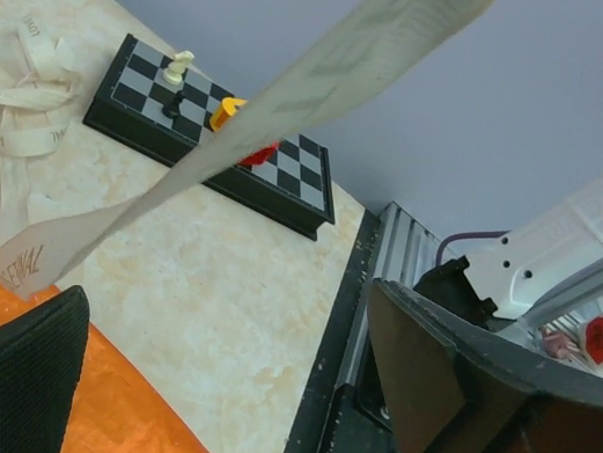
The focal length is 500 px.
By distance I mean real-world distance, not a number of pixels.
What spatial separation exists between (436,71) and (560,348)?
502 mm

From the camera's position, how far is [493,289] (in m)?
0.48

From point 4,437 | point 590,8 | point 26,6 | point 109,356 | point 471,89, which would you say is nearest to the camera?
point 4,437

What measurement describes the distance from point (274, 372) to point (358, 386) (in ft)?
0.33

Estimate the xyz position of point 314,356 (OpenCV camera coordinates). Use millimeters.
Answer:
(11, 134, 523)

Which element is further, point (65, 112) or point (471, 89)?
point (471, 89)

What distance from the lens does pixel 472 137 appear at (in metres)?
0.76

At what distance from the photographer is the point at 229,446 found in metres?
0.40

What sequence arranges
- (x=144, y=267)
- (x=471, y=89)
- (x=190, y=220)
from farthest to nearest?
(x=471, y=89) > (x=190, y=220) > (x=144, y=267)

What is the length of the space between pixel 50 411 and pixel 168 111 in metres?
0.48

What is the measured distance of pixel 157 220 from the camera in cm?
49.8

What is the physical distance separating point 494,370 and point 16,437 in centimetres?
8.9

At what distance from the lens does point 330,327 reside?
0.57 m

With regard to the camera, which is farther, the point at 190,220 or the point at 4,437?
the point at 190,220

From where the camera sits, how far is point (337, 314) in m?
0.59

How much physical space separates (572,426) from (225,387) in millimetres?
395

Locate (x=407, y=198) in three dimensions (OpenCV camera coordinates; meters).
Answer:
(0.167, -0.045, 0.838)

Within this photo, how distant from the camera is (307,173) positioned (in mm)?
665

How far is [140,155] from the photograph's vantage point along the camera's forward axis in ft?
1.77

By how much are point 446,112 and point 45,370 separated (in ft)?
2.38

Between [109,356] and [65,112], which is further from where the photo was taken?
[65,112]

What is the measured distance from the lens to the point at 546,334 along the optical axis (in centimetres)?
88.2

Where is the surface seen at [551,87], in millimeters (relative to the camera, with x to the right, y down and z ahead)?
(323, -182, 702)
